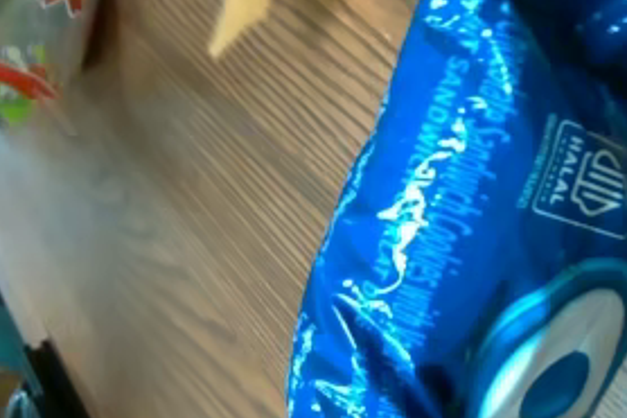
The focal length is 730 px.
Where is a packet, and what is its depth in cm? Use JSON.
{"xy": [513, 220], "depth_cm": 7.8}
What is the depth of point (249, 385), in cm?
29.5
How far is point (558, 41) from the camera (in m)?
0.080
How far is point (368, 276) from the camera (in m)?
0.083
